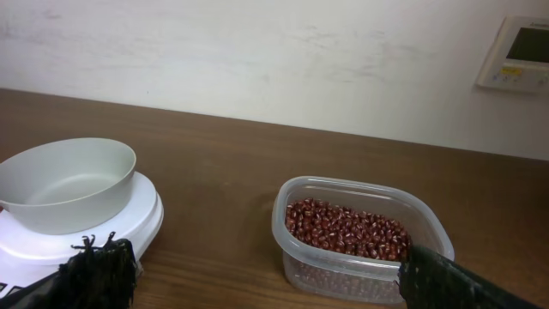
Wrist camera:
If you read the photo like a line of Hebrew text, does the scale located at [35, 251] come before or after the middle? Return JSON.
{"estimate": "after"}
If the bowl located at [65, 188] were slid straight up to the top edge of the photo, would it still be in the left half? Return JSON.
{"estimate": "yes"}
